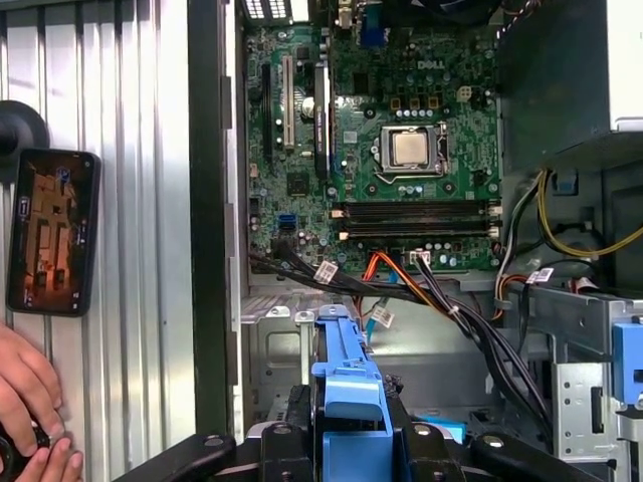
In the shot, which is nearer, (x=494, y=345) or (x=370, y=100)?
(x=494, y=345)

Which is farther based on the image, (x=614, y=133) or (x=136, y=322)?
(x=136, y=322)

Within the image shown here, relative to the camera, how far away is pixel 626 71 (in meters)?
0.244

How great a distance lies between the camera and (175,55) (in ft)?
1.329

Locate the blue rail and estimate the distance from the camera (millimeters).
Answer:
[347,374], 134 millimeters

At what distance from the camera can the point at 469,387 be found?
0.401 m

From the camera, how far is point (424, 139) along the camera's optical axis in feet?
1.254

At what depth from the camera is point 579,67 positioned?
273 millimetres

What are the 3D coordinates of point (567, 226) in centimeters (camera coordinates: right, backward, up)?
(24.5, -39.3, 1.9)

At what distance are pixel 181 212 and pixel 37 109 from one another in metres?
0.185

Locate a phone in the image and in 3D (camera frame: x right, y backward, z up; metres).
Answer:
(51,230), at (-0.269, -0.392, 0.015)

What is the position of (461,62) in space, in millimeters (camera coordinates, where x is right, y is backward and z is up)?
(137, -386, 179)

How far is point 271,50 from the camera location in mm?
388

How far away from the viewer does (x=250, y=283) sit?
389 mm

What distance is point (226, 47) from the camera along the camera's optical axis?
236 millimetres

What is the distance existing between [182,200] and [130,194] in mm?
55

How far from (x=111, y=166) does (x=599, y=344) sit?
0.446 m

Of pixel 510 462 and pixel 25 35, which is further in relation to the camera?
pixel 25 35

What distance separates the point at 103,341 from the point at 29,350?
0.066 metres
